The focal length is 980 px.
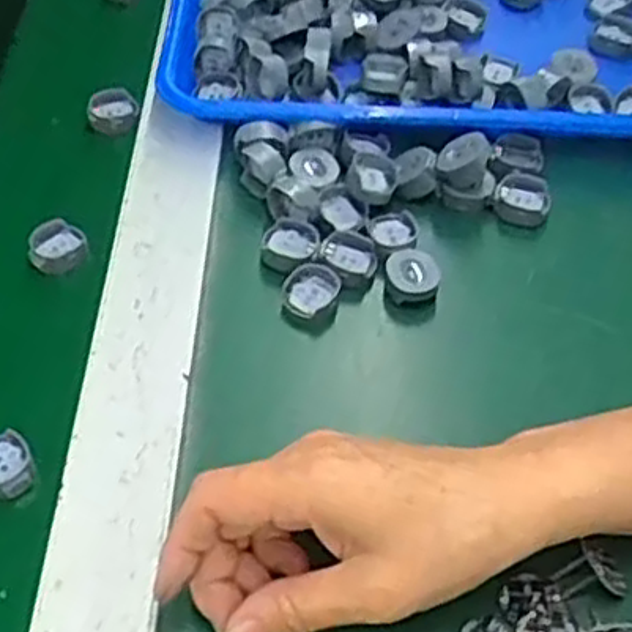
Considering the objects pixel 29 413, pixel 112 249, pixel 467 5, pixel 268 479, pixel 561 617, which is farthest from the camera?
pixel 467 5

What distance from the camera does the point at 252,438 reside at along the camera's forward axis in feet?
1.443

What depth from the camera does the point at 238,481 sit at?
0.353 m

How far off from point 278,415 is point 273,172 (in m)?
0.135

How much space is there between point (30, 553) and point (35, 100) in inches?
11.49

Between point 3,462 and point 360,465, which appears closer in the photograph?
point 360,465

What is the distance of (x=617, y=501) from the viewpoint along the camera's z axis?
1.190ft

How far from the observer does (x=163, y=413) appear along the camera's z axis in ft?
1.457

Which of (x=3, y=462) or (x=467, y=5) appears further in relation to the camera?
(x=467, y=5)

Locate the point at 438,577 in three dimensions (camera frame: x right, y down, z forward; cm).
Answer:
(4.3, 9.1, 34.7)

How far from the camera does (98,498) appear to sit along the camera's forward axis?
0.419 metres

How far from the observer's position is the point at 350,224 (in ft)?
1.661

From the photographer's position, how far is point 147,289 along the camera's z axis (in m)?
0.486

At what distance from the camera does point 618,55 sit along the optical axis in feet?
1.949

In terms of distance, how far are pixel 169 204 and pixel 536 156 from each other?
204 mm

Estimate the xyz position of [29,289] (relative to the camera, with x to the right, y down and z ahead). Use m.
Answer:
(-0.146, -0.014, 0.498)

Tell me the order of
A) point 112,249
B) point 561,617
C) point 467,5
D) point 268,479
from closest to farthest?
point 268,479 < point 561,617 < point 112,249 < point 467,5

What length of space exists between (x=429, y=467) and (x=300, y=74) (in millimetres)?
281

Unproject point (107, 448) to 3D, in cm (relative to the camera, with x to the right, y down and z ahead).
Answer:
(-9.2, 5.8, 43.5)

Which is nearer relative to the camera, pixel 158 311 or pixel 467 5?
pixel 158 311

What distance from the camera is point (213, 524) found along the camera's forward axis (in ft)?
1.180

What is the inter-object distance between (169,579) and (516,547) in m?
0.126

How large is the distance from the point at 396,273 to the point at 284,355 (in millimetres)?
69
